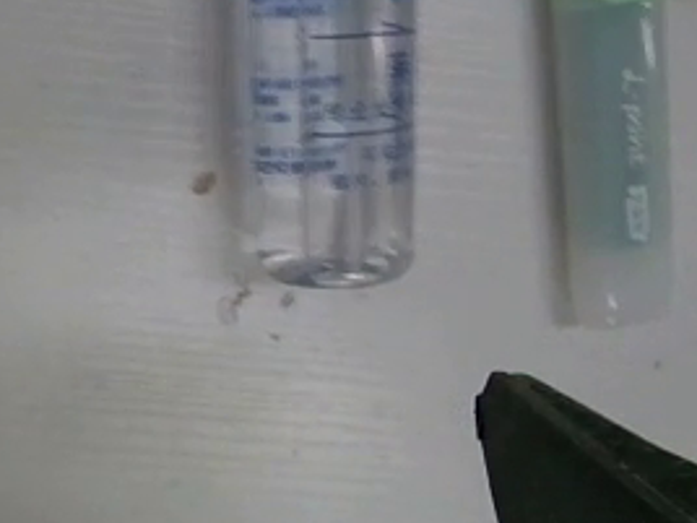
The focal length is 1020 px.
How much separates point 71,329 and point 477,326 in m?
0.094

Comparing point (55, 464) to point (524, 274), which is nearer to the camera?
point (55, 464)

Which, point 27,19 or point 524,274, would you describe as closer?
point 27,19

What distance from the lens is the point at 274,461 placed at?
0.778ft

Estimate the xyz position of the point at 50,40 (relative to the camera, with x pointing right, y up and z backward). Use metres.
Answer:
(-0.059, 0.044, -0.195)

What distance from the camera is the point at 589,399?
0.850 feet

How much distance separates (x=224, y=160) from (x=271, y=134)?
1.9 cm

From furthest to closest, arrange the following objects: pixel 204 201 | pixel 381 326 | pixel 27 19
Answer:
pixel 381 326, pixel 204 201, pixel 27 19

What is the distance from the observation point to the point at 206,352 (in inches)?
8.83

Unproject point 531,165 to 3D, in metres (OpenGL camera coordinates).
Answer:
(0.040, 0.021, -0.235)

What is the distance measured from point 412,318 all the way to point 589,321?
0.147ft

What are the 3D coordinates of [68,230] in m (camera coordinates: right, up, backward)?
(-0.058, 0.007, -0.207)

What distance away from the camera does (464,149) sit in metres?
0.230

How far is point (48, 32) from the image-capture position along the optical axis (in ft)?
0.639

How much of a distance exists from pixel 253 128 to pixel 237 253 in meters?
0.031

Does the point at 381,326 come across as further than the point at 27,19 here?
Yes

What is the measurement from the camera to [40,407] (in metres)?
0.216

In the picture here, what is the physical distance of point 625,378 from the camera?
0.854ft

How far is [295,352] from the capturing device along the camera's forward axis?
0.758ft

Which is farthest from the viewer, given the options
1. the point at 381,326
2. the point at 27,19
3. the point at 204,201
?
the point at 381,326

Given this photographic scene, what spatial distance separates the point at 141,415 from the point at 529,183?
3.99 inches

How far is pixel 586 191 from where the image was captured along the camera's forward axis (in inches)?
9.29

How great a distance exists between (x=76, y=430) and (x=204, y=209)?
0.057 m
